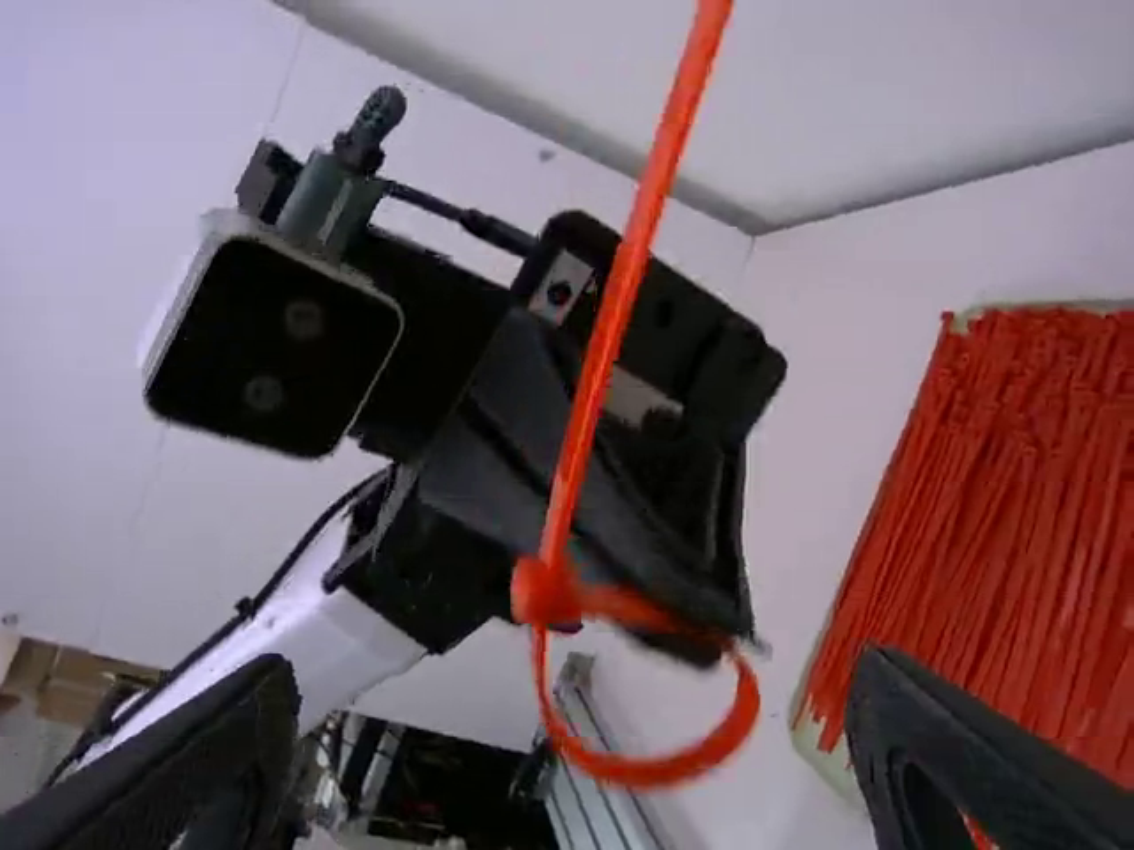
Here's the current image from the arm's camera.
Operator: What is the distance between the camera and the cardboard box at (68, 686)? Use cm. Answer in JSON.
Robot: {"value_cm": 272}
